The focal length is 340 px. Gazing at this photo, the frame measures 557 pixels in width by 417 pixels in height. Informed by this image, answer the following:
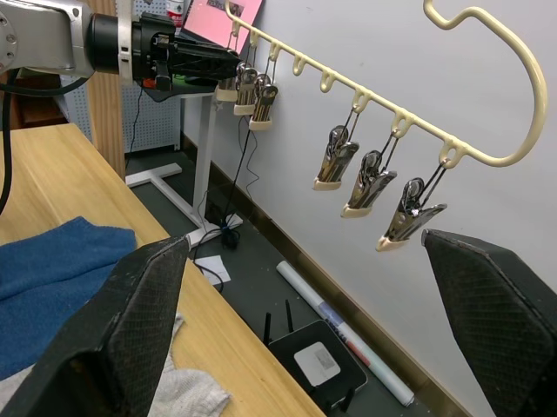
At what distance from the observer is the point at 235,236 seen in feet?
4.310

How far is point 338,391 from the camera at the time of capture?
93.3 cm

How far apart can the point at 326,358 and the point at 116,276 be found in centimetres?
104.1

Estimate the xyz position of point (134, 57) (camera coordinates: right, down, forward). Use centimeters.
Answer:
(-12.8, -13.0, 29.8)

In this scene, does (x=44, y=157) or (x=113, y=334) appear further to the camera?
(x=44, y=157)

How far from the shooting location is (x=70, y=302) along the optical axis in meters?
0.326

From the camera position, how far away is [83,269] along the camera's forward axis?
1.184 feet

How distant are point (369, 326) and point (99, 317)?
3.818ft

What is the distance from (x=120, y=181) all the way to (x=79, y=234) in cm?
12.8

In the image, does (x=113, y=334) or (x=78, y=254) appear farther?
(x=78, y=254)

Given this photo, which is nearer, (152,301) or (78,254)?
(152,301)

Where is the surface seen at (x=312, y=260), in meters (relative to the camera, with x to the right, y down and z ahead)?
(0.125, 0.207, 1.245)

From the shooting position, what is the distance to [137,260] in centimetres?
7.7

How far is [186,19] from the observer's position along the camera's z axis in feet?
4.416

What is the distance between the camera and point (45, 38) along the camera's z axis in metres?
0.276

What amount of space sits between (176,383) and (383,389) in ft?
3.201

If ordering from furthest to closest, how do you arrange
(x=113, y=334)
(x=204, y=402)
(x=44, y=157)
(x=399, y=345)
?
(x=399, y=345), (x=44, y=157), (x=204, y=402), (x=113, y=334)

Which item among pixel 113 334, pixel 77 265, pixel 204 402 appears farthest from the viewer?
pixel 77 265

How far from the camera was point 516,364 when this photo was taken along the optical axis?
66mm

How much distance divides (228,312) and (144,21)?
0.292m

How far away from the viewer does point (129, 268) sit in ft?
0.243

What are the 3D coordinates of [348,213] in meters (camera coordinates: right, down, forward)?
(0.050, 0.007, 0.242)

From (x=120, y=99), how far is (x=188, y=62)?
0.308m
